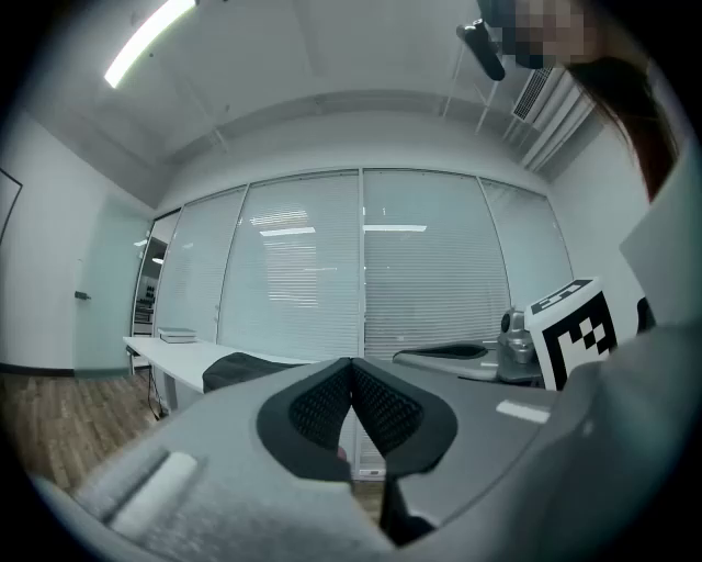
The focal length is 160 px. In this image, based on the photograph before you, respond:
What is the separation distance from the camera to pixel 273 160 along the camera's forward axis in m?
1.442

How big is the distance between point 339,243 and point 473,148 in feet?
6.453

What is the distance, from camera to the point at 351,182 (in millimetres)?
1307

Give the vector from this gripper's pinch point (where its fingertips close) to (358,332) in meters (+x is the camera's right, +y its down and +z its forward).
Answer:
(0.033, 0.284, 0.896)

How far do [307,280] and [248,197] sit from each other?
42.81 inches

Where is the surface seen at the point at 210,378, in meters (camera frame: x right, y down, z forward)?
(-0.410, 0.290, 0.347)

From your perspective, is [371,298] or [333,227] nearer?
[371,298]

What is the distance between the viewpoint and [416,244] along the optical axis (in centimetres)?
112.3

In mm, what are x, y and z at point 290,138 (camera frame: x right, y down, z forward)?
(-720, -1637, 1532)

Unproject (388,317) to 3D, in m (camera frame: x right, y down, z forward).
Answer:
(0.234, 0.249, 1.011)

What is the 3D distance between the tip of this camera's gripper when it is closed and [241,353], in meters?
0.758

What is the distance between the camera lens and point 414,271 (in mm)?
1074

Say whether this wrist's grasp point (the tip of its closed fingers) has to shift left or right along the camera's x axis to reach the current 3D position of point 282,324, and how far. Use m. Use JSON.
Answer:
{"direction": "left", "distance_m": 0.473}

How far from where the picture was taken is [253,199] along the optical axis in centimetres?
133.7

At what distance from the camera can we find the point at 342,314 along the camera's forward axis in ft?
3.412

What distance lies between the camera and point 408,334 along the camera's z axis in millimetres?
977

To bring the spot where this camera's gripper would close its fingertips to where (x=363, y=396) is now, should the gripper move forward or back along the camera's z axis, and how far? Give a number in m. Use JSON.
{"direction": "back", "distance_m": 0.019}

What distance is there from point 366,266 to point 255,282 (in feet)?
2.720

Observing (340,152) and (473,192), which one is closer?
(473,192)

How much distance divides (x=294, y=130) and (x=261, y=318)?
2.188 meters

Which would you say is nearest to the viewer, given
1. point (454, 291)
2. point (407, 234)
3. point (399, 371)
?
point (399, 371)

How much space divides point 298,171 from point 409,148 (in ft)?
3.682

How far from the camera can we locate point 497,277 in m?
1.022

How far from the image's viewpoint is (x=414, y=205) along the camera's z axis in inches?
47.46

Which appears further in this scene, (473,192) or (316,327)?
(473,192)

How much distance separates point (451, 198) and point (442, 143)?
833 mm

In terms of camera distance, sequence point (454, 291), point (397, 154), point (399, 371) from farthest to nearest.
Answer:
point (397, 154) → point (454, 291) → point (399, 371)
